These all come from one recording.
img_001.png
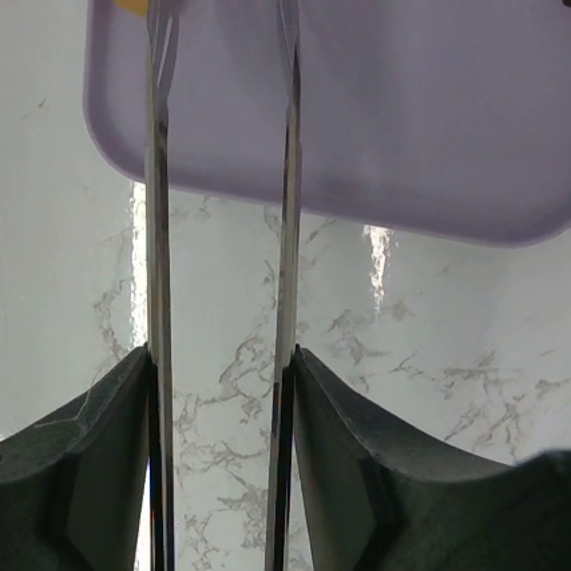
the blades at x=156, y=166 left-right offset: left: 30 millimeters
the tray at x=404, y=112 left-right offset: right: 78 millimeters
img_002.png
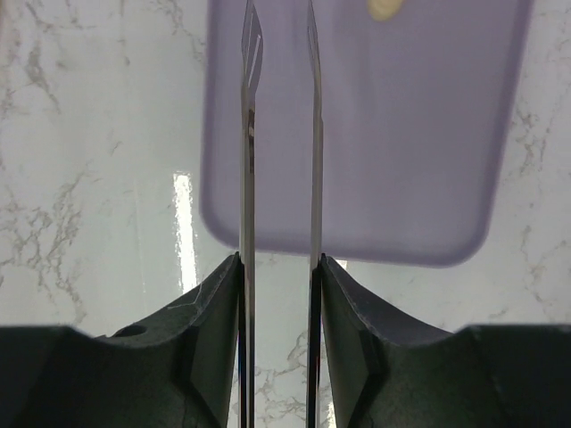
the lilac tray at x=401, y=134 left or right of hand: right
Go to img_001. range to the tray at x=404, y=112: 221 millimeters
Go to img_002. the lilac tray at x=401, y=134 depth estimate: 262 millimeters
